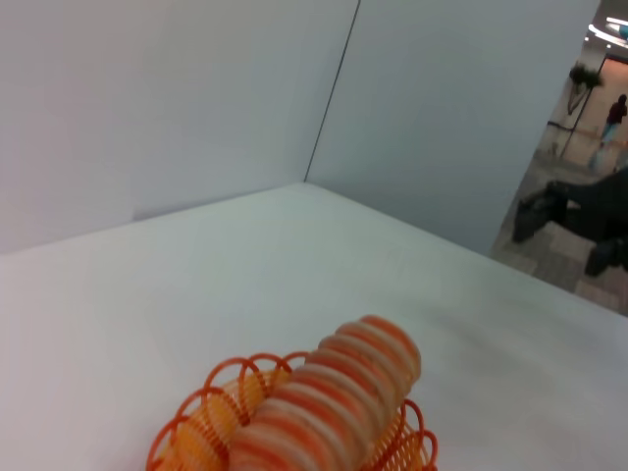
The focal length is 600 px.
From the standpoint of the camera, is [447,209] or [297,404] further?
[447,209]

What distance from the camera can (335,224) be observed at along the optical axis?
803 mm

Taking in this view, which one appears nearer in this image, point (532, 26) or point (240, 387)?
point (240, 387)

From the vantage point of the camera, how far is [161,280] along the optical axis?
0.53 m

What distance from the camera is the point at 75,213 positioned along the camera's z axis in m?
0.54

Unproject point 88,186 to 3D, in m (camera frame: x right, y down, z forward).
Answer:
(-0.197, -0.047, 0.542)

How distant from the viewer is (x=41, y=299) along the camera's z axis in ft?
1.47

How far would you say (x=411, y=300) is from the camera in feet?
2.08

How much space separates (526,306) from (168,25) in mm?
504

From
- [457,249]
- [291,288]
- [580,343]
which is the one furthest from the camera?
[457,249]

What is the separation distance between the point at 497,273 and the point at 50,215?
1.830ft

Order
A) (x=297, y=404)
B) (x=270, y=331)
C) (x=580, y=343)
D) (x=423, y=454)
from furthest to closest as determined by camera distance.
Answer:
1. (x=580, y=343)
2. (x=270, y=331)
3. (x=423, y=454)
4. (x=297, y=404)

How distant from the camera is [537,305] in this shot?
2.382ft

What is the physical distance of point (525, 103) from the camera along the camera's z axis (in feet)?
3.14

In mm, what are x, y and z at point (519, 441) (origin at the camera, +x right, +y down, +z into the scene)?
(157, 151, 448)

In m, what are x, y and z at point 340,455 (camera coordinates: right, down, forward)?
(0.016, 0.105, 0.289)

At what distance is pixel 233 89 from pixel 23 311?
351mm

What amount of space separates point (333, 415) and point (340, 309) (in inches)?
10.64

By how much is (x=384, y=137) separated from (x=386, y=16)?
17.9cm

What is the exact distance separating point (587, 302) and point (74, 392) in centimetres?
66.1

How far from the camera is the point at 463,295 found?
690 mm

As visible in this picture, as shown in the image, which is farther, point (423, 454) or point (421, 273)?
point (421, 273)

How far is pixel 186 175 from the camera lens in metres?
0.67
